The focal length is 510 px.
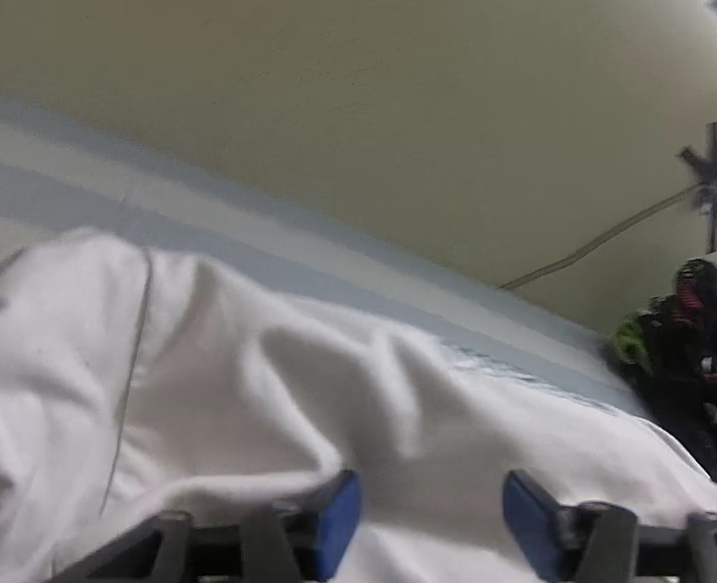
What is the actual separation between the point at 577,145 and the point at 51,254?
44.3cm

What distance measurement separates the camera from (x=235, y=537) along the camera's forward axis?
0.085m

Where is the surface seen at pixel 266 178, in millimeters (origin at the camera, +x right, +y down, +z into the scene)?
(-76, -92, 401)

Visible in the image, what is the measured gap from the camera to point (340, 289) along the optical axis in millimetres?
316

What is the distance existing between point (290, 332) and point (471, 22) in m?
0.325

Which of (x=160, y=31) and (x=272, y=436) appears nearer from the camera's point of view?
(x=272, y=436)

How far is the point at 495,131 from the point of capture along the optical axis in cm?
41.5

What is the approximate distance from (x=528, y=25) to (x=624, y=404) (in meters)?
0.345

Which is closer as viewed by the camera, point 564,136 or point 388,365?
point 388,365

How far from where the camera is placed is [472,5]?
34.8 cm

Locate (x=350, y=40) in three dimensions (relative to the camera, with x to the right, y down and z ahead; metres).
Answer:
(-0.012, -0.189, 0.351)

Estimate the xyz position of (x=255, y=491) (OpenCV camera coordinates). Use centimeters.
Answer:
(-2.7, 4.9, 12.0)

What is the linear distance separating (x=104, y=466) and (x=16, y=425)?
31 millimetres

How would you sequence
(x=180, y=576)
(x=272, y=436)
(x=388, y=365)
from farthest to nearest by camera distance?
(x=388, y=365) > (x=272, y=436) > (x=180, y=576)

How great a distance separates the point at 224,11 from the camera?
1.048 ft

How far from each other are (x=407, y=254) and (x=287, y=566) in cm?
37.2

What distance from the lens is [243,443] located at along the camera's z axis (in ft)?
0.424

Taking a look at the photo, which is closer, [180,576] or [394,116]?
[180,576]

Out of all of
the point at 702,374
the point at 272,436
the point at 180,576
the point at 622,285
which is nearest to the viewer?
the point at 180,576

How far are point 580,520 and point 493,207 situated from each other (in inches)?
15.72

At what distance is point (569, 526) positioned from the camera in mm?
86

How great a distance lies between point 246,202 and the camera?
0.353 m

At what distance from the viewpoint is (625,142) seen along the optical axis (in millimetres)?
440
